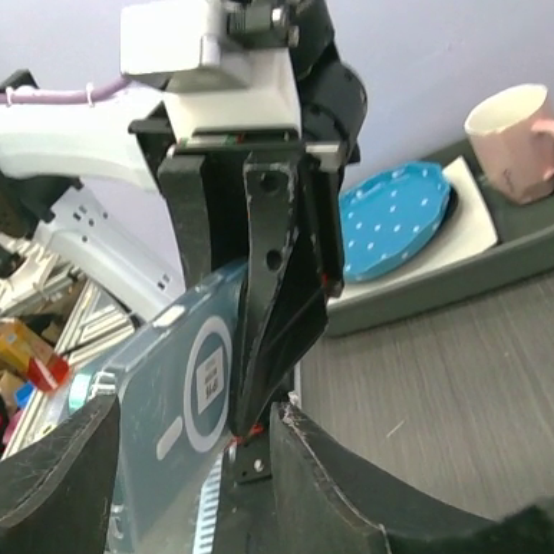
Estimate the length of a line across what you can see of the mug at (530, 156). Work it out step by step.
True size ~ 12.6 cm
Opposite edges: (500, 91), (548, 194)
Size in pixels = sqrt((548 - 500)**2 + (194 - 91)**2) = 114 px
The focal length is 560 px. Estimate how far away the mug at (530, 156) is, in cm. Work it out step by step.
Depth = focal length * true size / size in pixels = 560 * 12.6 / 114 = 61.9 cm
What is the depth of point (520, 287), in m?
0.575
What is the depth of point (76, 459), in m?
0.100
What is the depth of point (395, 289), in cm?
60.6
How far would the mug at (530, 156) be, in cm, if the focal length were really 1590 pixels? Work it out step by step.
Depth = focal length * true size / size in pixels = 1590 * 12.6 / 114 = 175.7 cm
